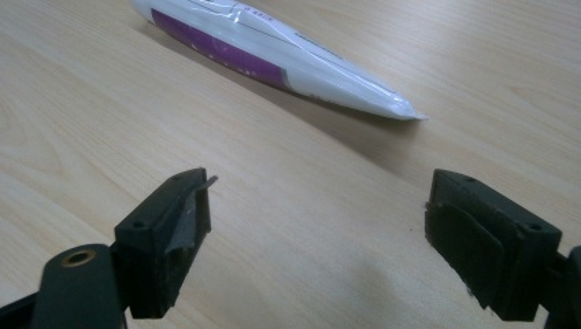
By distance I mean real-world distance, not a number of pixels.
how far point (288,254) from point (552,52)
=> The 3D distance between point (288,254) and point (552,52) comes to 22.0 centimeters.
Estimate how far from the lens point (552,52) is.
=> Point (552,52) lies at roughly 19.8 centimeters from the camera.
So how far away from us is point (402,85) in this picture?
=> Point (402,85) lies at roughly 18.3 centimeters from the camera.
Looking at this photo, what's the depth of point (180,126)?
=> Point (180,126) has a depth from the camera of 16.7 centimeters.
point (500,128) or point (288,254) nearer to camera
=> In the comparison between point (500,128) and point (288,254), the closer to the camera is point (288,254).
For the log: distance between point (447,137) and point (54,198)?
=> Measured point to point, point (447,137) and point (54,198) are 20.7 centimeters apart.
